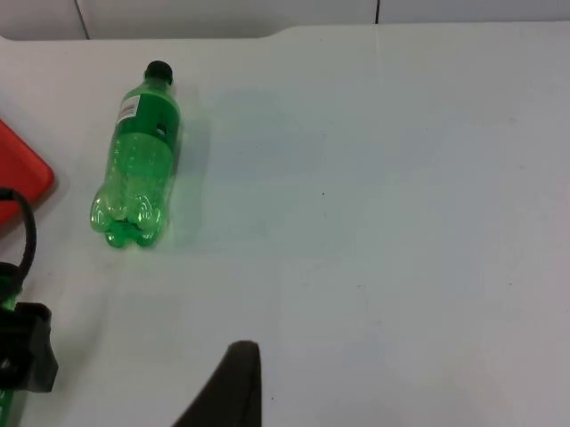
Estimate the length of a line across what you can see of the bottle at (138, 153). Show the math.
True span ≈ 5.9 cm
Endpoints: (111, 146), (173, 164)
Span in the image = √((173 − 111)² + (164 − 146)²) = 65 px
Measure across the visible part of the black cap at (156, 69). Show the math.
True span ≈ 2.8 cm
Endpoints: (147, 67), (172, 74)
Span in the image = √((172 − 147)² + (74 − 67)²) = 26 px
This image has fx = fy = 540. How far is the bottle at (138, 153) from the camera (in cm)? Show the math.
Depth = focal length × true span / span in the image = 540 × 5.9 / 65 = 49.0 cm
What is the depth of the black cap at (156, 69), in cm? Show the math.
Depth = focal length × true span / span in the image = 540 × 2.8 / 26 = 58.2 cm
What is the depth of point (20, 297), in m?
0.46
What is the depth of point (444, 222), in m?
0.50
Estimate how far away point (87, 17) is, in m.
0.73
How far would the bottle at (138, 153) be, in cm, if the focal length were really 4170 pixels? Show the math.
Depth = focal length × true span / span in the image = 4170 × 5.9 / 65 = 378.5 cm
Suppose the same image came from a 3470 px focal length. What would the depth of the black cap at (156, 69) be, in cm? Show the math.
Depth = focal length × true span / span in the image = 3470 × 2.8 / 26 = 373.7 cm
